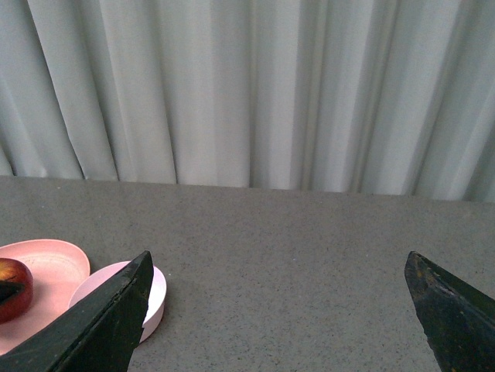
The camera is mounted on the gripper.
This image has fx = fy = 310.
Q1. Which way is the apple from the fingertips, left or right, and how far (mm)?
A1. left 313 mm

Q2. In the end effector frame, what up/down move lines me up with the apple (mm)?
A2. down 230 mm

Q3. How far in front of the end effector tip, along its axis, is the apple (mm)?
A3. ~213 mm

